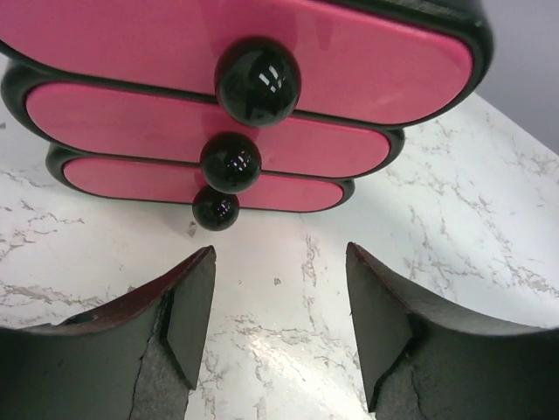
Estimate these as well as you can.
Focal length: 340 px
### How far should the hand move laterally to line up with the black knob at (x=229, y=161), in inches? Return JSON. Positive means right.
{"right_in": -1.0}

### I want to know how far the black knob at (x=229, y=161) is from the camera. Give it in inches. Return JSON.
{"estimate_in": 6.4}

